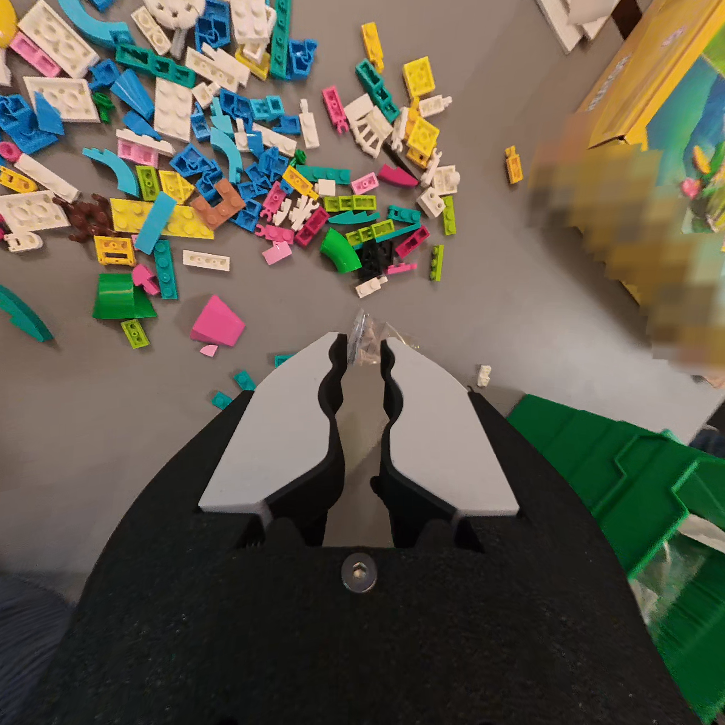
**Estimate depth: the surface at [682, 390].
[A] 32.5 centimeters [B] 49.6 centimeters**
[A]

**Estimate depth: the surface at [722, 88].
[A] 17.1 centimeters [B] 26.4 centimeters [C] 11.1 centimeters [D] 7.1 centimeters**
[A]

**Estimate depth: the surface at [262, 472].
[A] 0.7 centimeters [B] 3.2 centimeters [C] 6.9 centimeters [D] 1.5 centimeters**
[C]

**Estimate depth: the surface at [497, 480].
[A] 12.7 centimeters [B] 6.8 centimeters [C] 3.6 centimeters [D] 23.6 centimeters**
[B]

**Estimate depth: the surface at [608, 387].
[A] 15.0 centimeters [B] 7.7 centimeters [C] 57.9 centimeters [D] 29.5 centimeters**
[D]

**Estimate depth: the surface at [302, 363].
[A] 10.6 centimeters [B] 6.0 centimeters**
[A]

